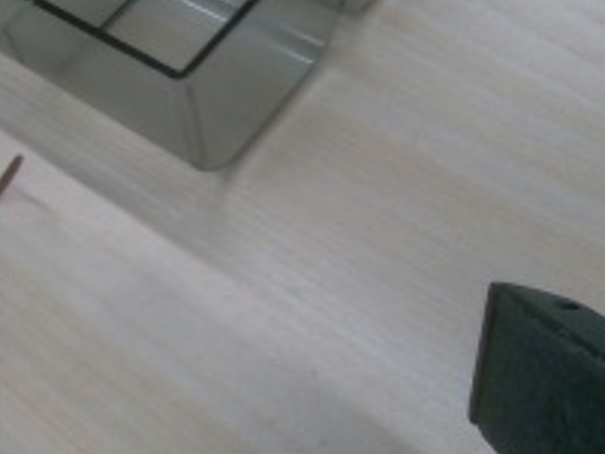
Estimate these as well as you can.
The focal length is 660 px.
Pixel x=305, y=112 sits 17.7 cm from the camera.
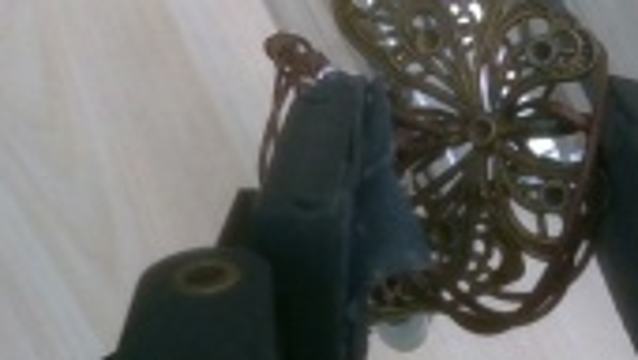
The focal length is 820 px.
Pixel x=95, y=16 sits 24.9 cm from the camera.
